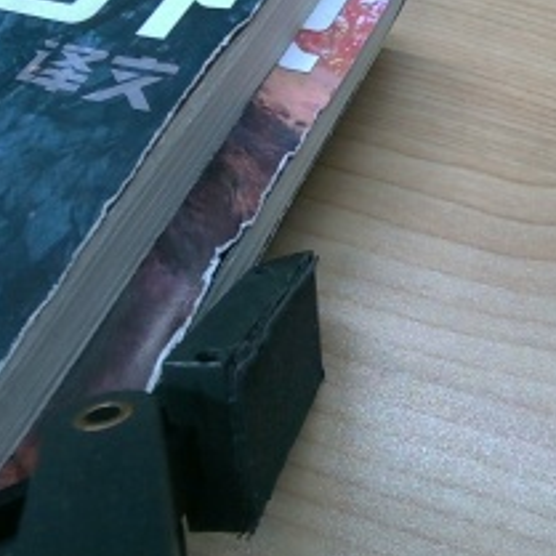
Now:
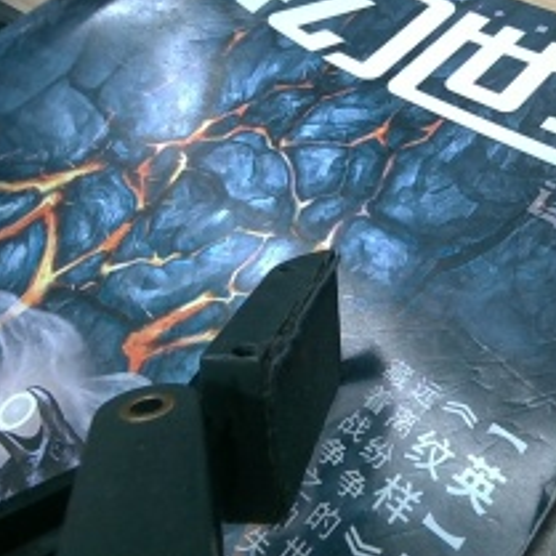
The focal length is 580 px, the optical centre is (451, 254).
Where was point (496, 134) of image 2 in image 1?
out of view
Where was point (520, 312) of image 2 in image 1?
out of view
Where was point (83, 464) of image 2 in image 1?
on the gripper
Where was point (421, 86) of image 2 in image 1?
out of view
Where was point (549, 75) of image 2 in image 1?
out of view
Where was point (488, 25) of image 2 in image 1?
out of view
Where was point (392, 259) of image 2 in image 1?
out of view
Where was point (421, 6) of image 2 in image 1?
out of view
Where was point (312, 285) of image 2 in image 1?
on the gripper
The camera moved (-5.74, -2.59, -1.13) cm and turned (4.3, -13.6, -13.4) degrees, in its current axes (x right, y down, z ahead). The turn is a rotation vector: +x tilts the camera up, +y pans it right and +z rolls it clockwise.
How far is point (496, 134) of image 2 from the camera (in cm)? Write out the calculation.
In image 1: out of view, so can't triangulate
Depth by eye ≈ 14.1 cm
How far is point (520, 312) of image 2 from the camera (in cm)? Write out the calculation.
In image 1: out of view, so can't triangulate
Depth by eye ≈ 11.0 cm
